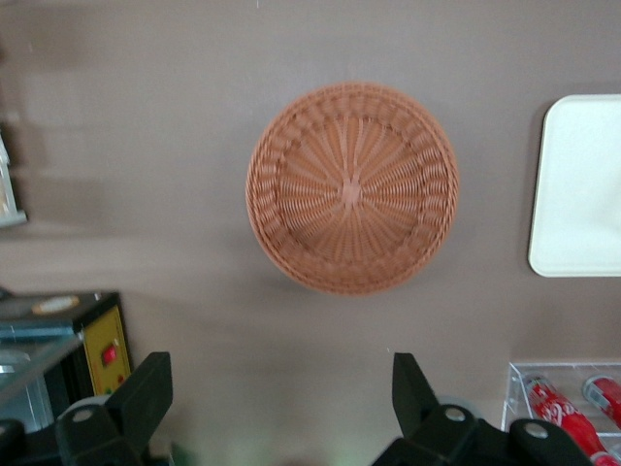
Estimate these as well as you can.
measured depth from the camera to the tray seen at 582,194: 22.1 in.
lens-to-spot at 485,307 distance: 23.9 in.
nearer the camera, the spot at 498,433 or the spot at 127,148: The spot at 498,433.
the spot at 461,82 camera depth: 21.0 in.
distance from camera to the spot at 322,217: 22.6 in.
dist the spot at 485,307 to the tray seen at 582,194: 8.7 in.
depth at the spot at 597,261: 22.9 in.
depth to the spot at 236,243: 23.5 in.
